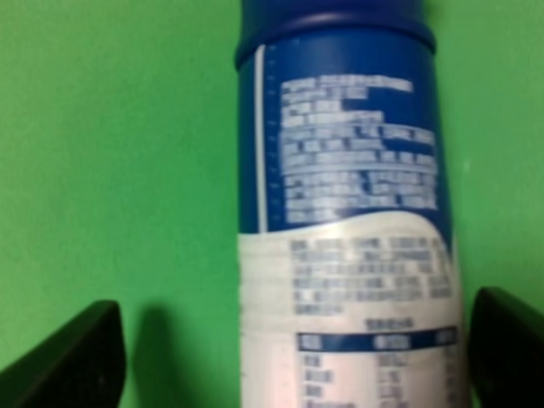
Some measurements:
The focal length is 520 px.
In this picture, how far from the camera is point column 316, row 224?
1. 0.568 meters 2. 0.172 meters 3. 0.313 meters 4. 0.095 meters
4
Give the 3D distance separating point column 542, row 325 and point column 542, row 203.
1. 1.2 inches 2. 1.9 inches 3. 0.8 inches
2
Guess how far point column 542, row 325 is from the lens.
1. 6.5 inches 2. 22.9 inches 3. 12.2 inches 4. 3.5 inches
4
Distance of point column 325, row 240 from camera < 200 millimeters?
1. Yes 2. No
1
